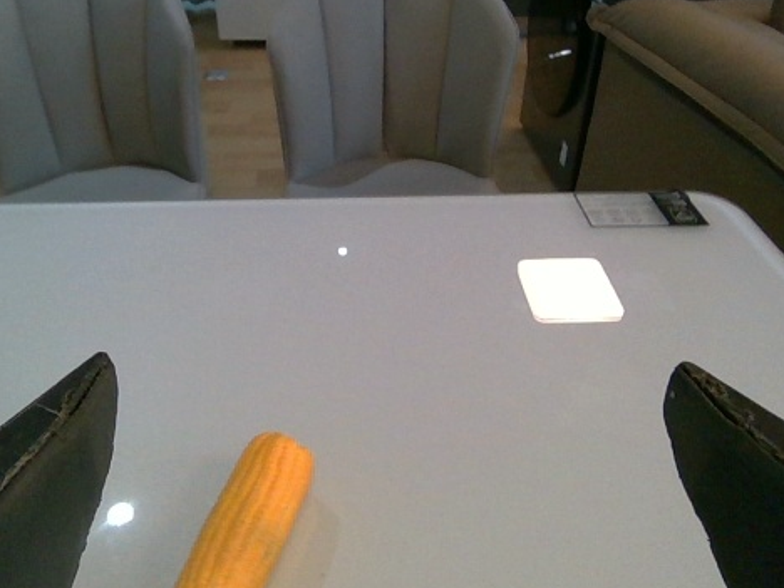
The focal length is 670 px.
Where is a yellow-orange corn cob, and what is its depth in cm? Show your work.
Location: (225, 575)
Opposite edges: (206, 522), (278, 555)
Size in the image = √((278 - 206)² + (555 - 522)²) = 79 px
Actual size ≈ 4.7 cm
Depth = focal length · actual size / size in the image = 670 · 4.7 / 79 = 39.9 cm
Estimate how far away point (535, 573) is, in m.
0.424
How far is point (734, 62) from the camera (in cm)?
129.8
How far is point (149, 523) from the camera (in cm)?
44.8
